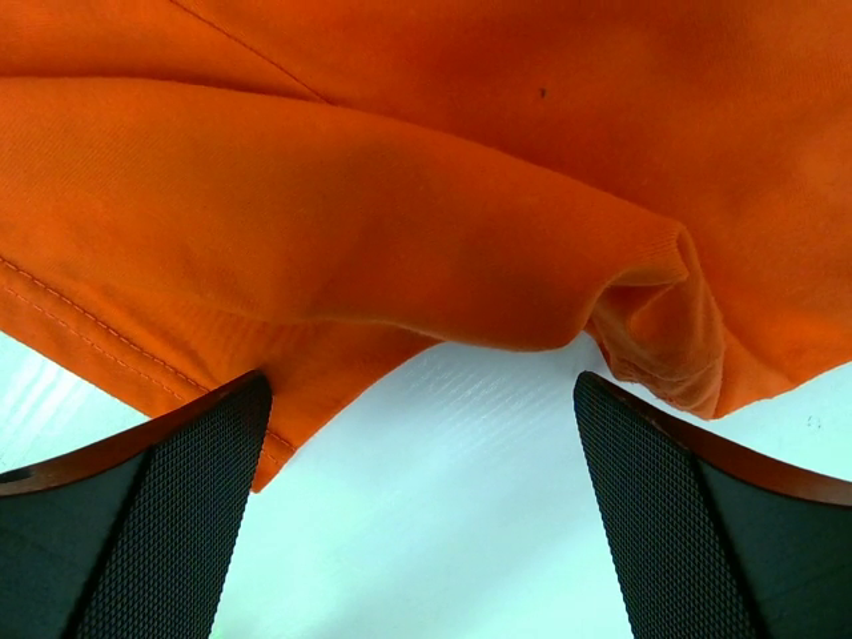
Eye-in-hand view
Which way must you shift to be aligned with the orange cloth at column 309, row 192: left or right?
left
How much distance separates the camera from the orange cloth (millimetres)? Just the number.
106
